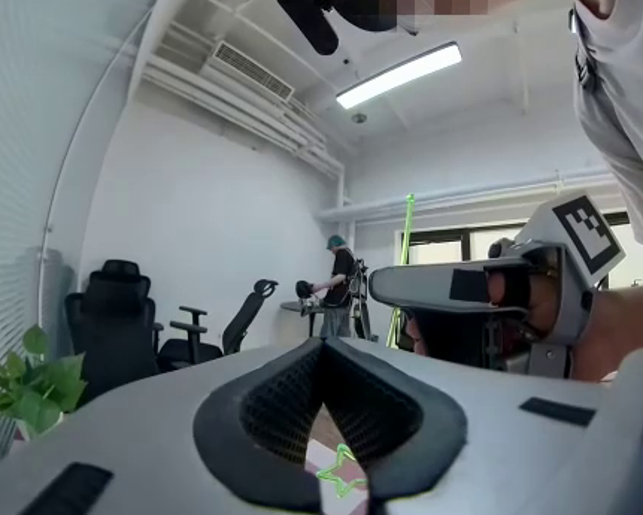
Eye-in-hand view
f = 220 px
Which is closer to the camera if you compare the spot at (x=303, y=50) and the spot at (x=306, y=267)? The spot at (x=303, y=50).
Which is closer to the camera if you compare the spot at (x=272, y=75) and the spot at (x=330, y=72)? The spot at (x=272, y=75).
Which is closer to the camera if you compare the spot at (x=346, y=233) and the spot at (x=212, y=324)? The spot at (x=212, y=324).
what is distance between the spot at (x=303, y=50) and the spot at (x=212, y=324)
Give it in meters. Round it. 3.1 m.
